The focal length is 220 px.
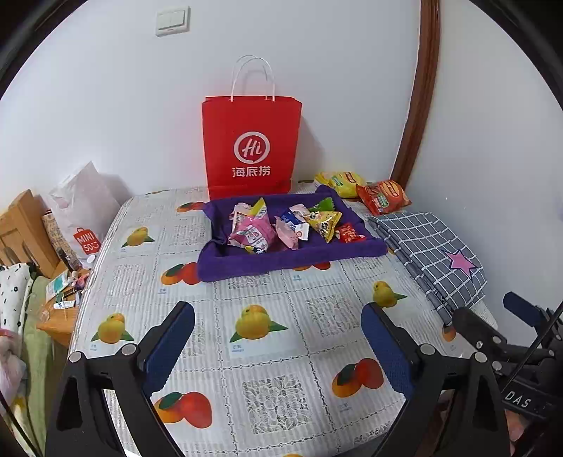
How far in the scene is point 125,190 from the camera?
561mm

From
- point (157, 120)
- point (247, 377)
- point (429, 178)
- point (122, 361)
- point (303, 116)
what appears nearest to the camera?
point (122, 361)

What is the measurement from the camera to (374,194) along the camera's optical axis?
57.0 centimetres

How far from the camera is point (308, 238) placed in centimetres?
47.0

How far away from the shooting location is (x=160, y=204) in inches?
21.40

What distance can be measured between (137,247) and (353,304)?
0.459 metres

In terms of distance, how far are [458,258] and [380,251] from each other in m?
0.248

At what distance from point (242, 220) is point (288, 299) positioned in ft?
0.525

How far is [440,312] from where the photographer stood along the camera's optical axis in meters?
0.323

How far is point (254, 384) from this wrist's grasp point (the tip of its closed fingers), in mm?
188

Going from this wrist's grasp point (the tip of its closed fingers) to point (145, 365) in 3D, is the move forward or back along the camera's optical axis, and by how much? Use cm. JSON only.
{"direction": "back", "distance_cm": 7.1}

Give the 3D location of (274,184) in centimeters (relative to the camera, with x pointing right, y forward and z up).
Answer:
(-0.7, 56.6, 16.0)

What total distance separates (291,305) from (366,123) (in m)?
0.636

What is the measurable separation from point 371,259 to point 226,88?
56.1 centimetres

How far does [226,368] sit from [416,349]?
25.8 cm

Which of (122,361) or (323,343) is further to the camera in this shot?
(323,343)

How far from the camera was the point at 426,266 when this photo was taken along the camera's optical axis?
1.261ft

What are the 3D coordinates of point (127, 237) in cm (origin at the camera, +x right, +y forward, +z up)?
(-36.0, 43.1, 1.5)

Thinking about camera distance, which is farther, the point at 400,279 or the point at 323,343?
the point at 400,279

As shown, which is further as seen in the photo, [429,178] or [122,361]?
[429,178]

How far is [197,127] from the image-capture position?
1.668 feet

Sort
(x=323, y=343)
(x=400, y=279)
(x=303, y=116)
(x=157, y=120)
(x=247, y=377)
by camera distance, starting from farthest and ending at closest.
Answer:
(x=303, y=116), (x=157, y=120), (x=400, y=279), (x=323, y=343), (x=247, y=377)

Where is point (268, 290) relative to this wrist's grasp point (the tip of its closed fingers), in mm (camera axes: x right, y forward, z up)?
(-15, 233, -46)

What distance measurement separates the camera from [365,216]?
56.7cm

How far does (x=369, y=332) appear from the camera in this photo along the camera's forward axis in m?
0.101

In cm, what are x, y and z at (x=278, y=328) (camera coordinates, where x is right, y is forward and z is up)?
(0.2, 30.9, -12.8)

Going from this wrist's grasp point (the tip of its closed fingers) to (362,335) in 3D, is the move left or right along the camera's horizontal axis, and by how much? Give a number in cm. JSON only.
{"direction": "right", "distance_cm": 13.5}
